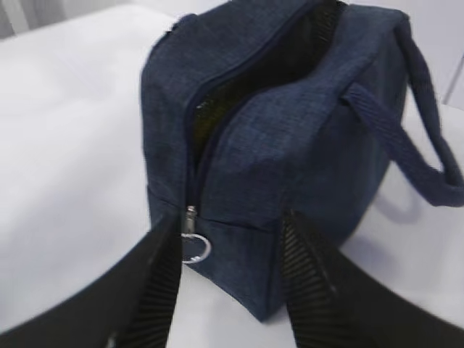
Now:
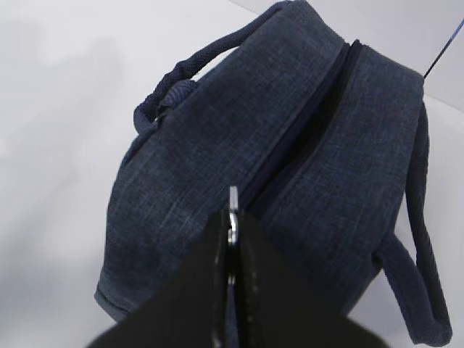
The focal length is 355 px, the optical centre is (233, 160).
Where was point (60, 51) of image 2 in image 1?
[127, 82]
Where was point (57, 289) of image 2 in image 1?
[112, 240]
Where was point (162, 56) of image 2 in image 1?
hidden
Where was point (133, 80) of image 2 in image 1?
hidden
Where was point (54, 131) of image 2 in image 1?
[118, 131]
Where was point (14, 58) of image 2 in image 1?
[90, 86]
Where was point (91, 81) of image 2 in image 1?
hidden
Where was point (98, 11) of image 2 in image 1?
hidden
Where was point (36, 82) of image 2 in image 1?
[106, 101]
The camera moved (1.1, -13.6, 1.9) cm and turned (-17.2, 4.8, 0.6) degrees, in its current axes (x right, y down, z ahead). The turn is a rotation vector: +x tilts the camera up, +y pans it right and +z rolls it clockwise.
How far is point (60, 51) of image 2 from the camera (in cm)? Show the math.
In image 1: (127, 82)
Lens distortion: small
With the camera's turn undone = (127, 82) rotated by (17.2, -4.8, -0.6) degrees = (76, -45)
Shift in y = -45 - 51 = -96 px
Pixels from centre = -45 - 160 = -205 px
Depth = (focal length * move down - pixels from centre * move ahead) / shift = (355 * (-13.6) - (-205) * 1.9) / (-96) = (-4828 - (-389.5)) / (-96) = -4438.5 / (-96) = 46.2 cm
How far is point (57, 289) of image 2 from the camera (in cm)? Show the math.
In image 1: (112, 240)
Lens distortion: small
With the camera's turn undone = (112, 240) rotated by (17.2, -4.8, -0.6) degrees = (81, 134)
Shift in y = 134 - 289 = -155 px
Pixels from centre = 134 - 160 = -26 px
Depth = (focal length * move down - pixels from centre * move ahead) / shift = (355 * (-13.6) - (-26) * 1.9) / (-155) = (-4828 - (-49.4)) / (-155) = -4778.6 / (-155) = 30.8 cm
